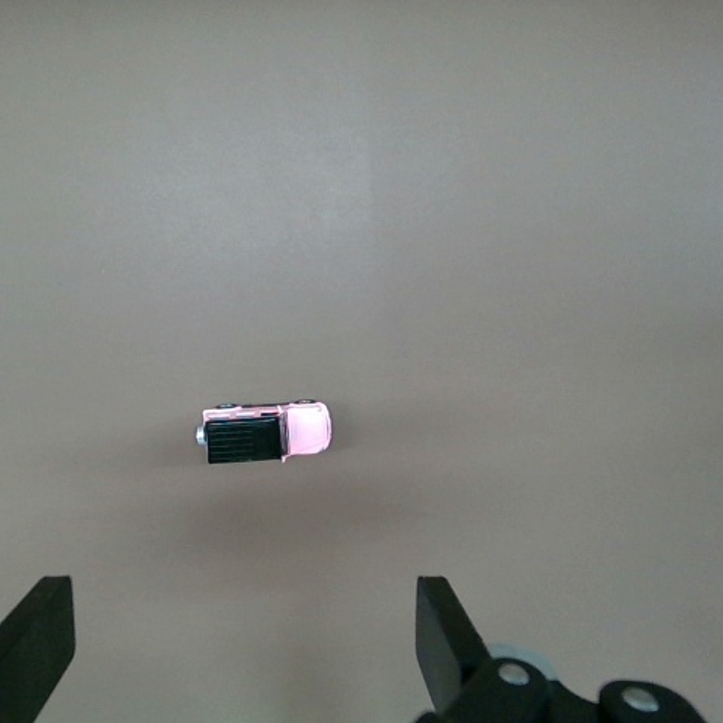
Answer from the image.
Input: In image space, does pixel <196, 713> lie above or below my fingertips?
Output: below
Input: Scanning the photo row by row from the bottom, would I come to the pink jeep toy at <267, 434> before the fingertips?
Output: no
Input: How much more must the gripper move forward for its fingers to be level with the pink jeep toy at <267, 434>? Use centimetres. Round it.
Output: 39 cm
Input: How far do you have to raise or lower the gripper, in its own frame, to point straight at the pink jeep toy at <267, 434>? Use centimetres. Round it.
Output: down: 4 cm
